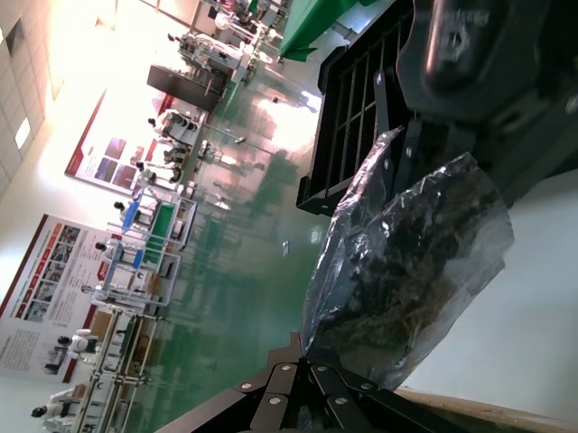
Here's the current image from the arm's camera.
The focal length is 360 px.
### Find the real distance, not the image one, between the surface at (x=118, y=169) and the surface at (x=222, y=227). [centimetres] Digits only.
346.3

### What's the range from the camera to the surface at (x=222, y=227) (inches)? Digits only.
197.8

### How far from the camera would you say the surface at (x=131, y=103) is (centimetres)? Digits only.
745.1

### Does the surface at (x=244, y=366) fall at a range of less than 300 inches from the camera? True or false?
True.

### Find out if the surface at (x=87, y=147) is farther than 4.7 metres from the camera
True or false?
True.

